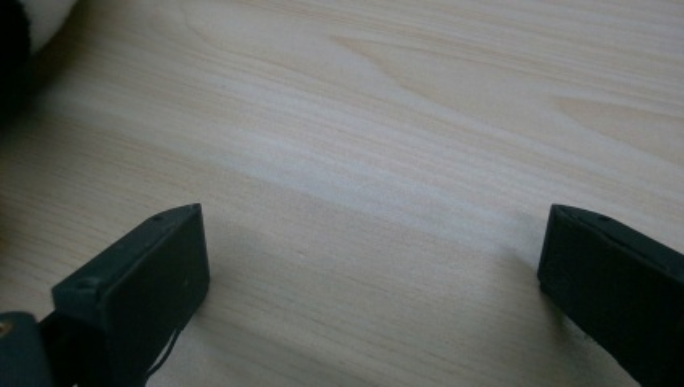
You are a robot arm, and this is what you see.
Q1. Quick sanity check: the spot at (329, 99) more than 30 centimeters out from the camera?
A1. no

Q2. Which is closer to the camera if you compare the spot at (95, 218) and the spot at (405, 23)?
A2. the spot at (95, 218)

Q3. I'd like the distance from the camera to the spot at (273, 36).
A3. 14.6 centimeters

Q4. Quick one: depth of the spot at (208, 100)?
A4. 13.1 centimeters

